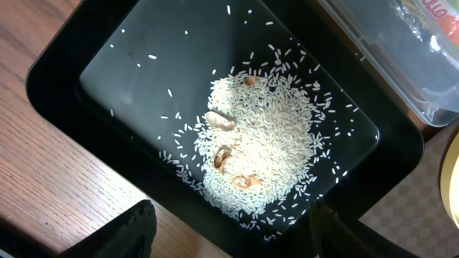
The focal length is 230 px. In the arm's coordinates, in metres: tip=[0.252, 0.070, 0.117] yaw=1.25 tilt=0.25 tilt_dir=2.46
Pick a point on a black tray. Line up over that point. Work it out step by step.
Black tray: at (74, 96)
Where the gripper would land: (218, 136)
Offset right in the image ≈ -0.124 m
Offset up in the image ≈ 0.038 m
Image right, in the arm's axes = (cos(yaw), sin(yaw)) = (cos(1.25), sin(1.25)) = (0.315, 0.949)
Image up, in the arm's axes = (-sin(yaw), cos(yaw)) = (-0.949, 0.315)
Move = offset right × image right + offset up × image up = -0.124 × (0.315, 0.949) + 0.038 × (-0.949, 0.315) = (-0.075, -0.106) m
Target = tip + move = (0.252, 0.070) + (-0.075, -0.106) = (0.177, -0.036) m
Distance to move = √((-0.075)² + (-0.106)²) = 0.130 m
Lined up already (within 0.02 m)? 0.130 ≥ 0.02, so no
